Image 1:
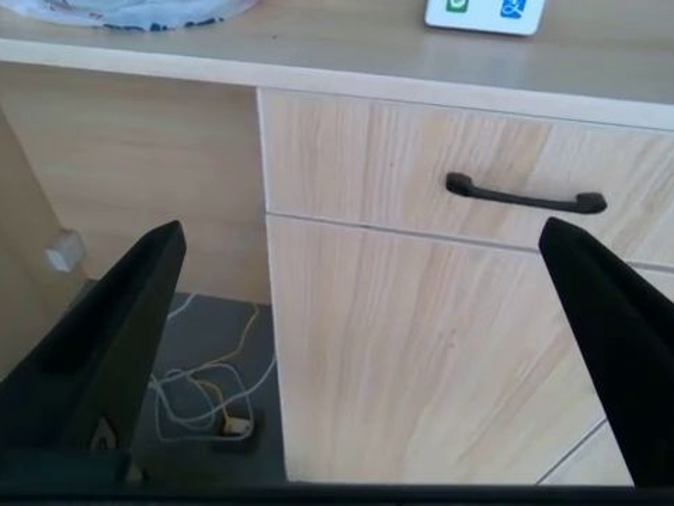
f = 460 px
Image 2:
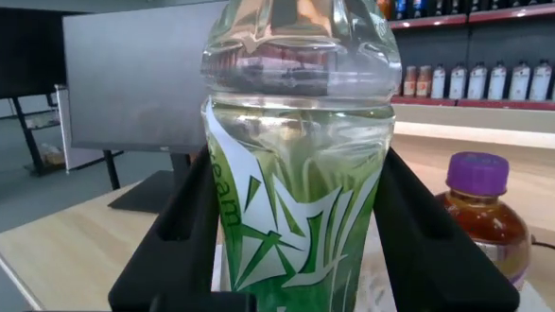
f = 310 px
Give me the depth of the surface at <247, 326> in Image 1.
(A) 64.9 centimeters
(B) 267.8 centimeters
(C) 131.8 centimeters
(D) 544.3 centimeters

(C) 131.8 centimeters

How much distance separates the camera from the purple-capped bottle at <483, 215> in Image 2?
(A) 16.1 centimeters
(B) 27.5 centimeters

(A) 16.1 centimeters

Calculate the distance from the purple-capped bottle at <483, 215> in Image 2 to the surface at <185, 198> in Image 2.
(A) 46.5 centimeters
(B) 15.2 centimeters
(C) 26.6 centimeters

(B) 15.2 centimeters

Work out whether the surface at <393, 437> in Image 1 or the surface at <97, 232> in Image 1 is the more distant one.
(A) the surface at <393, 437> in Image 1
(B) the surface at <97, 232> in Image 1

(B) the surface at <97, 232> in Image 1

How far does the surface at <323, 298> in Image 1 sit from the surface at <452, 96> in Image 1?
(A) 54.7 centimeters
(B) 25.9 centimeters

(B) 25.9 centimeters

